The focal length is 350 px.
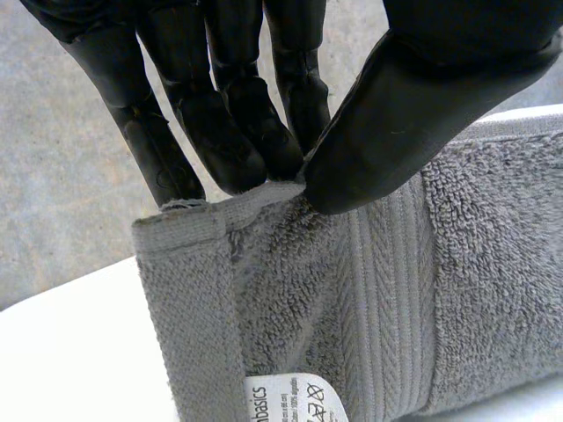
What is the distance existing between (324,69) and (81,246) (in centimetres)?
56.6

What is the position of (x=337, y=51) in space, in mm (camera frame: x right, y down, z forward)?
(114, -337, 712)

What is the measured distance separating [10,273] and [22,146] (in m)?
0.203

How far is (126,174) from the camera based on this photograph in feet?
1.929

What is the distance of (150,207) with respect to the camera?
2.014ft

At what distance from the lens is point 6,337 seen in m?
0.440

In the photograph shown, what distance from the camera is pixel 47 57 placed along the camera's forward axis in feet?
1.703

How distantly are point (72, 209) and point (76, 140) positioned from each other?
11.3 cm

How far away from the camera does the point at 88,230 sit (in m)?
0.578

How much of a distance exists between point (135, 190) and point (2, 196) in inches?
7.44

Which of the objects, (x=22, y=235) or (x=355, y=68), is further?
(x=355, y=68)

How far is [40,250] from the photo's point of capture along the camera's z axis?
1.820 feet

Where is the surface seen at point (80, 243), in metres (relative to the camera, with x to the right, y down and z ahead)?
(-0.339, 0.049, 0.576)

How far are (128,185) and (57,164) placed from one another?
0.109 m

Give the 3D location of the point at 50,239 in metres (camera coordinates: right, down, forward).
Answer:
(-0.378, 0.042, 0.558)

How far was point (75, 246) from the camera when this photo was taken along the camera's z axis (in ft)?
1.884

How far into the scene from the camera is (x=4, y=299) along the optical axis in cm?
54.6

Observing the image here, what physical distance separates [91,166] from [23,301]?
24.3 cm

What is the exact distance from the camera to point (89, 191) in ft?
1.869

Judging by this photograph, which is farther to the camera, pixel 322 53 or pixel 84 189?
pixel 322 53
